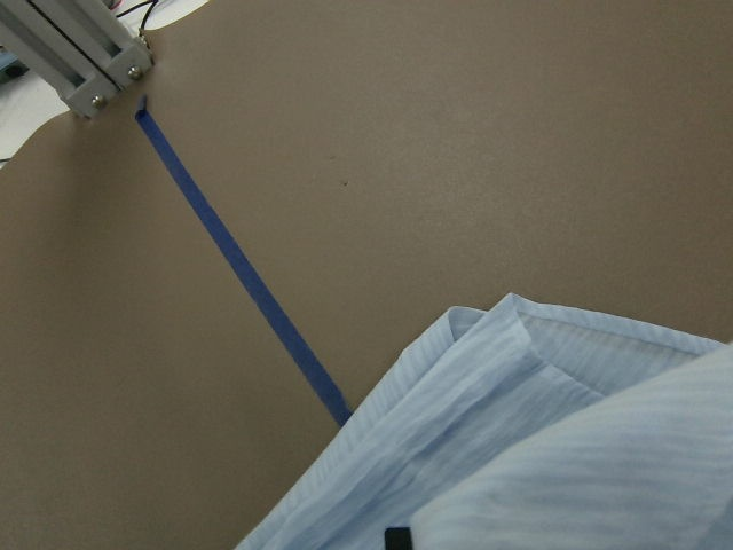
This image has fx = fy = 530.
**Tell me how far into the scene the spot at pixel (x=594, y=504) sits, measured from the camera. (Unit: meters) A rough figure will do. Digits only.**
0.18

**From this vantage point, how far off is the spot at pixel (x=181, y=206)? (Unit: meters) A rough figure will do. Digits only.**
0.33

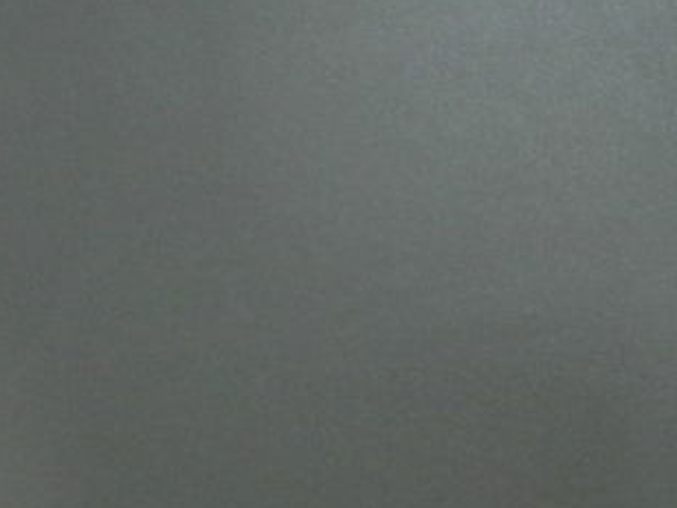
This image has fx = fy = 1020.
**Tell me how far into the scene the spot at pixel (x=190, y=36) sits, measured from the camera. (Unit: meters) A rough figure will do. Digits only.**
0.29

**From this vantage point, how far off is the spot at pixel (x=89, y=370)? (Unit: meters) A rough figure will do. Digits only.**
0.27

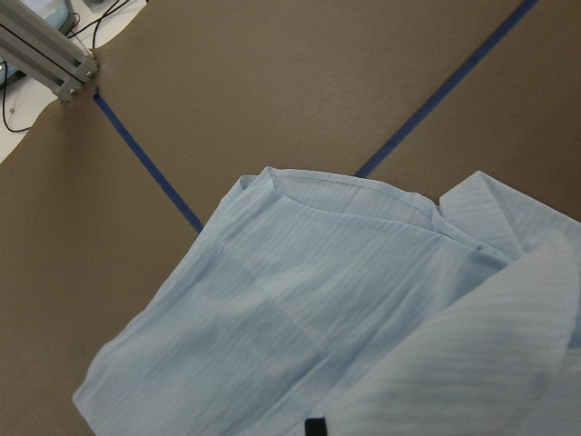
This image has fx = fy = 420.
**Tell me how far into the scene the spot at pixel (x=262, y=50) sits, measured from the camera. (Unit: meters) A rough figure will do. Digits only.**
0.46

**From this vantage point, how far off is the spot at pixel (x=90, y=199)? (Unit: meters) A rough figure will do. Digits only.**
0.49

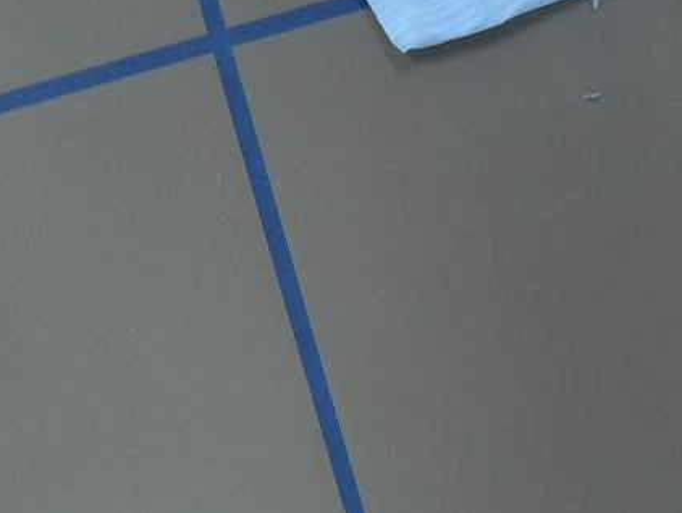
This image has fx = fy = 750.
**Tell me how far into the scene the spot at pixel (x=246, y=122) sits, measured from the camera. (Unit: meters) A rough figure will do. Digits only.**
0.40

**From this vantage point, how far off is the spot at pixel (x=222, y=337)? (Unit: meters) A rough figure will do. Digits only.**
0.40

